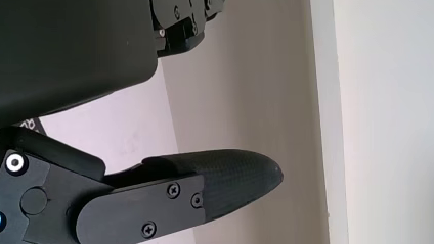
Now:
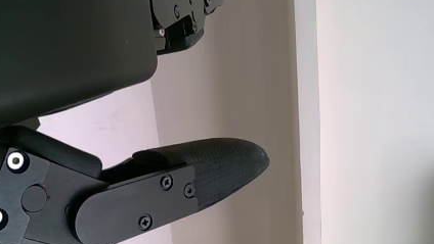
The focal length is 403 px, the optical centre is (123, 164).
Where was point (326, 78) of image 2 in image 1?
[346, 78]
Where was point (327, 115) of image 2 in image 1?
[349, 116]
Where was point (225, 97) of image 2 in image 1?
[243, 104]
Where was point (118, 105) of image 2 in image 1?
[135, 124]
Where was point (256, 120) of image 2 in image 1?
[276, 126]
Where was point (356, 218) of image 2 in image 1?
[384, 218]
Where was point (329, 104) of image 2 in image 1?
[350, 105]
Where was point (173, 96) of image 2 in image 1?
[189, 105]
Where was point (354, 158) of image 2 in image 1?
[379, 158]
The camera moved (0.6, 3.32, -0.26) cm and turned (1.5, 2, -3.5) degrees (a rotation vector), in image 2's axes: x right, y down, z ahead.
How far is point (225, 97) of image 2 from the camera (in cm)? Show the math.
Same point in image 1: (243, 104)
Lens distortion: small
Corrected for the turn = (243, 104) rotated by (-1.5, -2, 3.5) degrees = (231, 122)
Disparity in y = 122 - 97 = 25 px
Pixels from centre = 122 - 164 = -42 px
Depth = (focal length * move down - pixels from centre * move ahead) / disparity = (403 * 3.32 - (-42) * (-0.26)) / 25 = (1337.96 - 10.92) / 25 = 1327.04 / 25 = 53.1 cm
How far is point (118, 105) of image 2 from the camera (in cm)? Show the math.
Same point in image 1: (135, 124)
Lens distortion: small
Corrected for the turn = (135, 124) rotated by (-1.5, -2, 3.5) degrees = (123, 135)
Disparity in y = 135 - 105 = 30 px
Pixels from centre = 135 - 164 = -29 px
Depth = (focal length * move down - pixels from centre * move ahead) / disparity = (403 * 3.32 - (-29) * (-0.26)) / 30 = (1337.96 - 7.54) / 30 = 1330.42 / 30 = 44.3 cm
